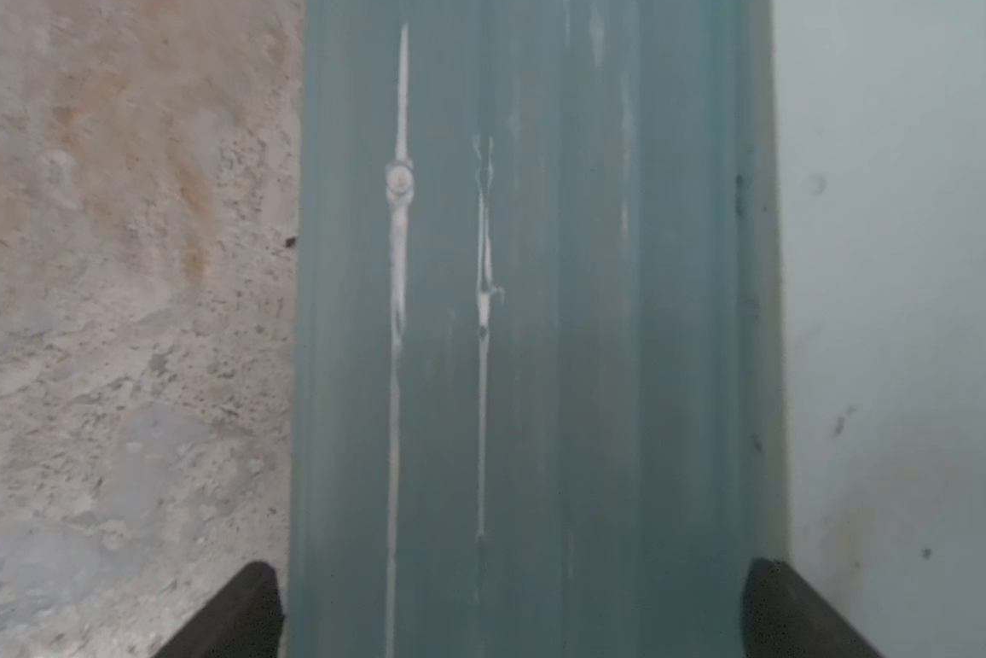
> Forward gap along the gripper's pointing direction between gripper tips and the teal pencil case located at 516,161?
Approx. 43 mm.
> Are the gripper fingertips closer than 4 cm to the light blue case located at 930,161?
No.
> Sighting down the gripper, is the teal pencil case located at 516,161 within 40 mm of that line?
No.
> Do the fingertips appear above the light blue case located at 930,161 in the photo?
No.
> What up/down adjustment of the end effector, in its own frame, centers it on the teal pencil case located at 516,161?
53 mm up.
